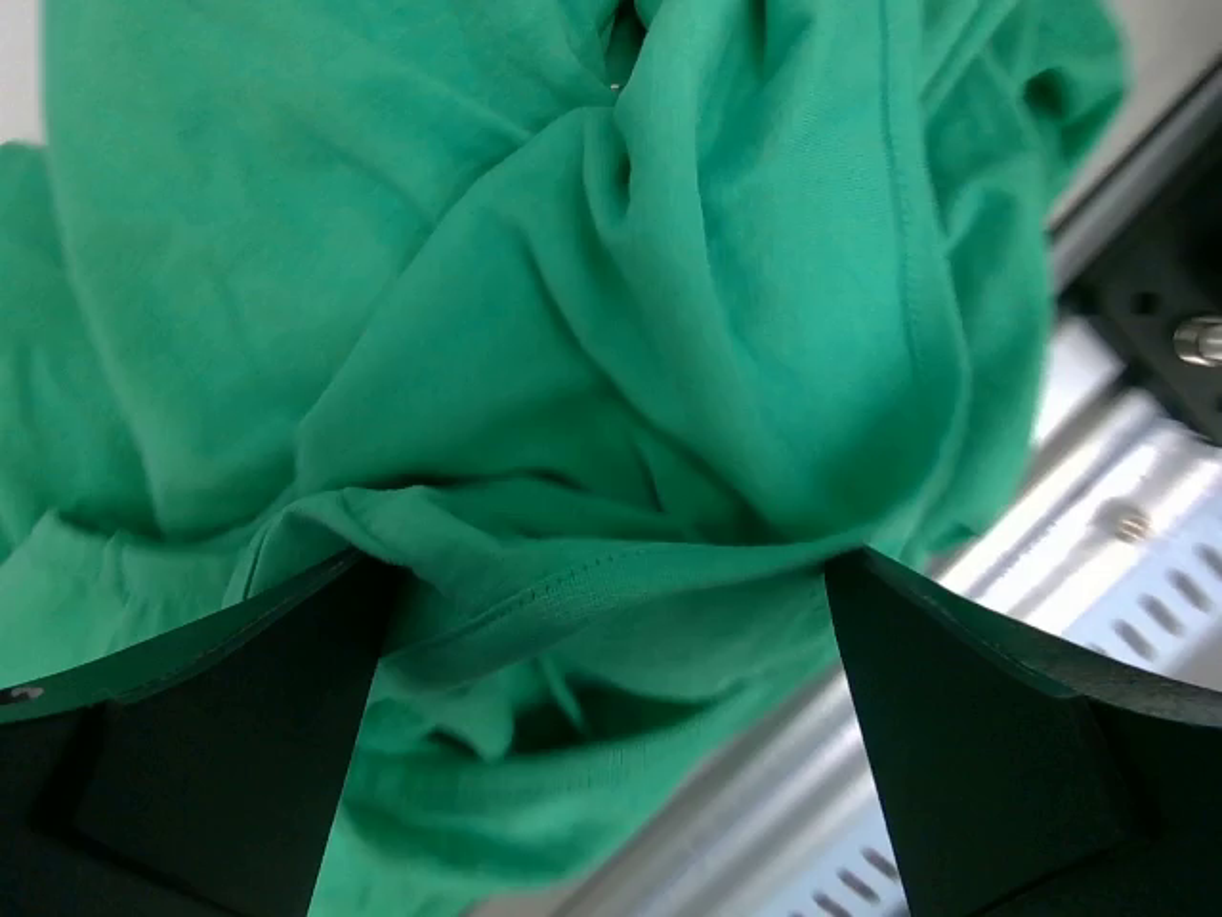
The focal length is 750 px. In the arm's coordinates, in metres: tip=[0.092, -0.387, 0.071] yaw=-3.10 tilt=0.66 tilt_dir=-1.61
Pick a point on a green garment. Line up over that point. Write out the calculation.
Green garment: pixel (363, 276)
Where the gripper would land: (607, 556)
Gap right in the image ≈ -0.047 m
Gap up in the image ≈ 0.054 m
Image right, in the arm's axes = (cos(yaw), sin(yaw)) = (cos(-3.10), sin(-3.10)) = (-0.999, -0.042)
Image up, in the arm's axes = (-sin(yaw), cos(yaw)) = (0.042, -0.999)
Move = gap right × image right + gap up × image up = -0.047 × (-0.999, -0.042) + 0.054 × (0.042, -0.999) = (0.049, -0.052) m
Target = tip + move = (0.092, -0.387) + (0.049, -0.052) = (0.141, -0.439) m
Distance to move = √(0.049² + (-0.052)²) = 0.071 m
Lined up to begin with (within 0.02 m)? 0.071 ≥ 0.02, so no
